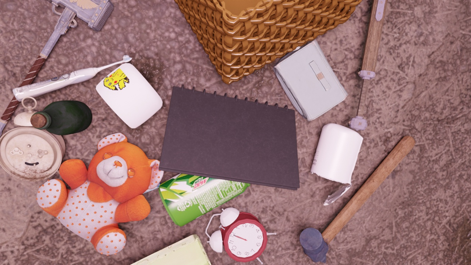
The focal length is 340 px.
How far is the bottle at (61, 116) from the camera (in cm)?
50.0
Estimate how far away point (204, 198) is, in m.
0.554
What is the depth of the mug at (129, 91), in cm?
56.0
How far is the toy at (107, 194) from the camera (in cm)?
55.7
